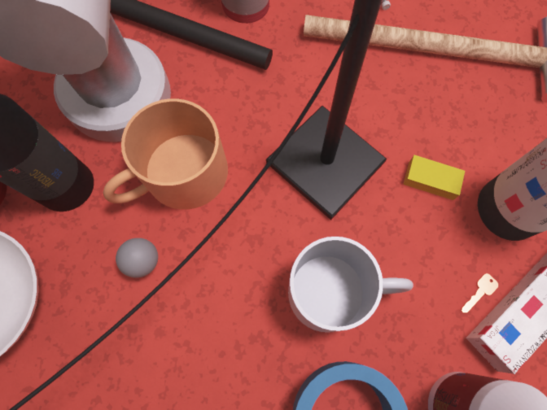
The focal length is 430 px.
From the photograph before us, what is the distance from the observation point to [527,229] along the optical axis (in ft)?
1.381

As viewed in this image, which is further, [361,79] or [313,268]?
[361,79]

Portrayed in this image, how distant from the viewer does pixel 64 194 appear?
448 mm

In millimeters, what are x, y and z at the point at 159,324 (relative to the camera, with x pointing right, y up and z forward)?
(-113, -121, 444)

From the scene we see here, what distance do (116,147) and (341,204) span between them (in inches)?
10.27

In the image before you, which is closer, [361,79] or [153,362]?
[153,362]

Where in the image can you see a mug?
[172,155]

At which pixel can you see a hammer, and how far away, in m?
[467, 47], 0.512 m

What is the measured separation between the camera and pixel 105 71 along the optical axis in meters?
0.426

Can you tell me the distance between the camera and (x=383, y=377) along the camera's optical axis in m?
0.380

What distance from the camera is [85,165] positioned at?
489 mm

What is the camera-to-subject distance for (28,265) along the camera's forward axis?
0.442 m

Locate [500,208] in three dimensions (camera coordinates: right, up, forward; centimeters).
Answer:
(23.4, -0.4, 42.9)

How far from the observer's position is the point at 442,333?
1.428 ft

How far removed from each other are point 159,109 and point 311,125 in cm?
16.5

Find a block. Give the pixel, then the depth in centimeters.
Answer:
(434, 177), 46.7 centimeters

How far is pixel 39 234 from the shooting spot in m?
0.474

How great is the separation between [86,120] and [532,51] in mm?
525

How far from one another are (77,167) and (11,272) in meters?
0.126
